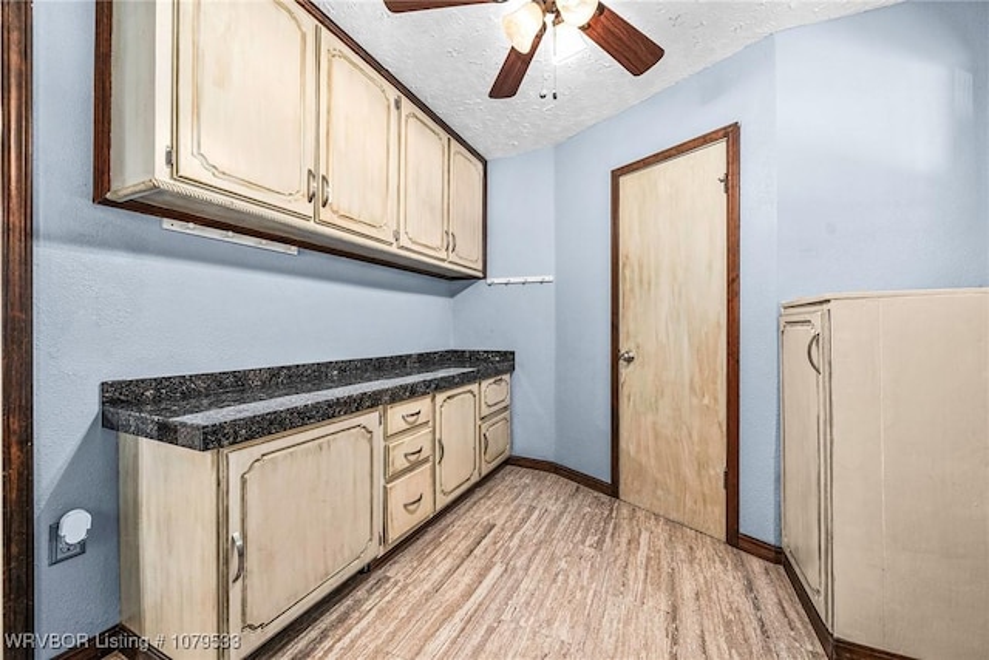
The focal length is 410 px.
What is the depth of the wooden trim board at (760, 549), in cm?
188.7
